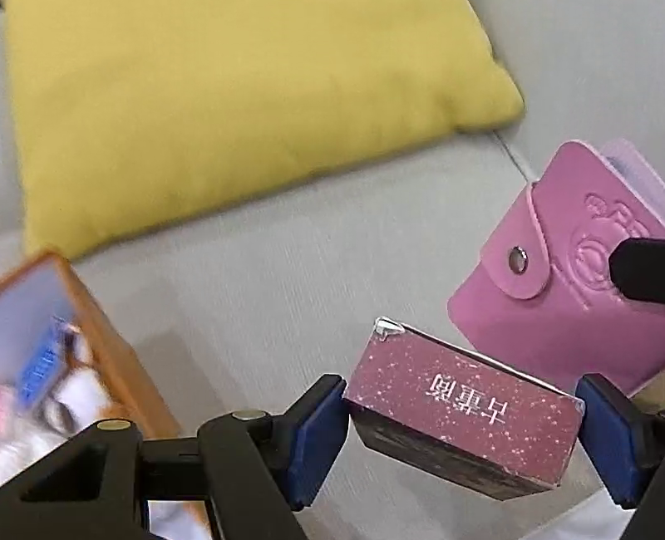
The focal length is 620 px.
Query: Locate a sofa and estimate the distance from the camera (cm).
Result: (313, 267), 43 cm
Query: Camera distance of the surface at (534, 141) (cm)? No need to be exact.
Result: 49
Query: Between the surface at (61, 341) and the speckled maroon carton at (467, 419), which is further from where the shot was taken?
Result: surface at (61, 341)
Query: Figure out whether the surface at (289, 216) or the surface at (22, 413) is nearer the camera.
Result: surface at (22, 413)
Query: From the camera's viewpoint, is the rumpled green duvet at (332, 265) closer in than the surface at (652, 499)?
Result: not in the image
